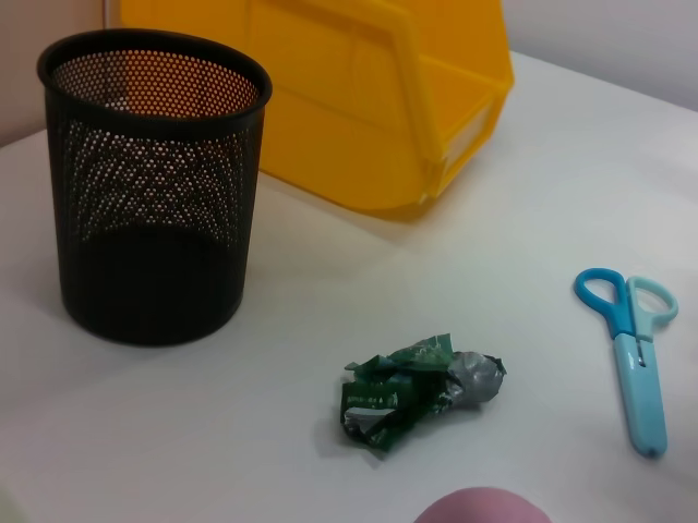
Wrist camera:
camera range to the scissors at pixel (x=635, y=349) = 0.323 meters
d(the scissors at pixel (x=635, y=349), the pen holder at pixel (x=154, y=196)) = 0.234 meters
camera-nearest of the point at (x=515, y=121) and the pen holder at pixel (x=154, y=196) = the pen holder at pixel (x=154, y=196)
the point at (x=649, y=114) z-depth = 0.613 meters
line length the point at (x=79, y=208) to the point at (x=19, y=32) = 0.176 meters
